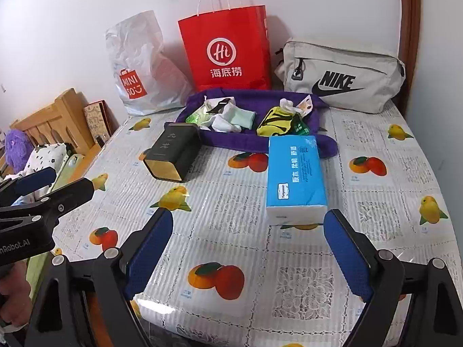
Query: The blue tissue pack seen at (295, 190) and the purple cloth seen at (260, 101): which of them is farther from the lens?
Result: the purple cloth
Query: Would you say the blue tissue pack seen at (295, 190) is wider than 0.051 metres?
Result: yep
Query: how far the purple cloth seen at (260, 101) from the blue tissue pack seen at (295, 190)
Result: 0.357 metres
